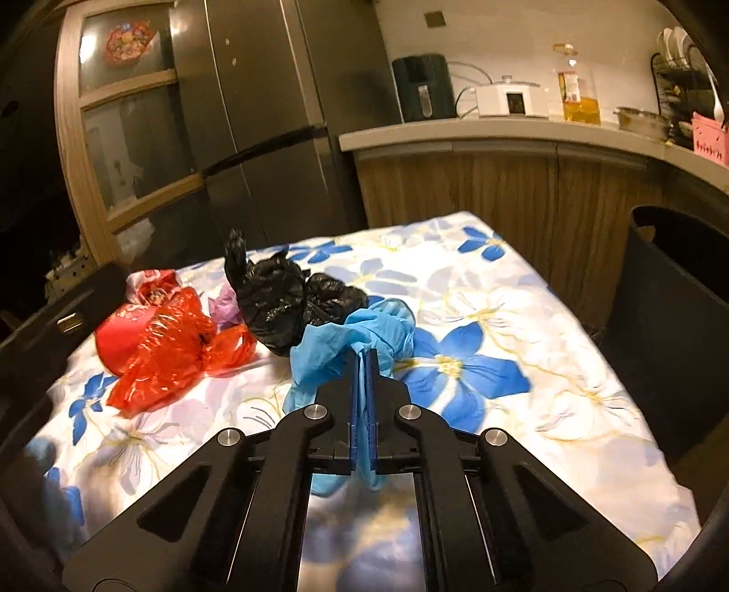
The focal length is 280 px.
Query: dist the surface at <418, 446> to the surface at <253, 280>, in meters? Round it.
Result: 0.12 m
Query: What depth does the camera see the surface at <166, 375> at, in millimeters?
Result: 170 mm
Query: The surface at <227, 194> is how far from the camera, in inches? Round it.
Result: 40 in
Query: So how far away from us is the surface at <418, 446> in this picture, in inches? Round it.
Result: 3 in
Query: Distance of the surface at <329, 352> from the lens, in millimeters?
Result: 121 mm
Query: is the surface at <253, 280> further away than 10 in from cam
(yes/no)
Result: No
